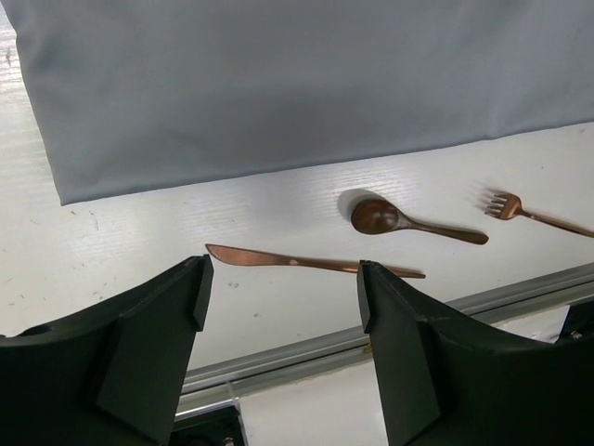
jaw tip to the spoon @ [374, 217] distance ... 6.7 inches
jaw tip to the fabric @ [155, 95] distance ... 5.8 inches
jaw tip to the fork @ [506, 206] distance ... 11.5 inches
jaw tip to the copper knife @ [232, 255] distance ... 6.1 inches
